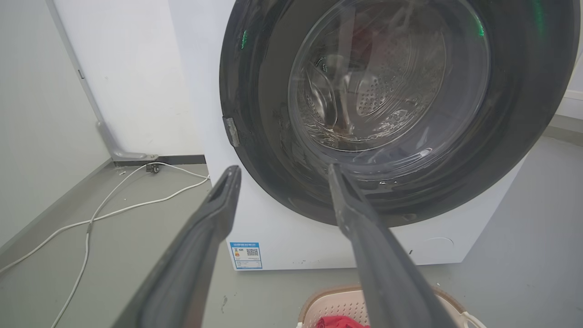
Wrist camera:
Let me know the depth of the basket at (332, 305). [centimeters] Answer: roughly 45.0 centimeters
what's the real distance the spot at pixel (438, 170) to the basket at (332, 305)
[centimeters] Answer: roughly 34.0 centimeters
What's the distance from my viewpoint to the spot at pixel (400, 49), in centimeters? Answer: roughly 36.5 centimeters
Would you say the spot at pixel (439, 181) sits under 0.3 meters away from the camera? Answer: no
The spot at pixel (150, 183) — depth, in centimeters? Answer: roughly 105.9 centimeters
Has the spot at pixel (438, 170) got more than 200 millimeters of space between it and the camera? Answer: yes
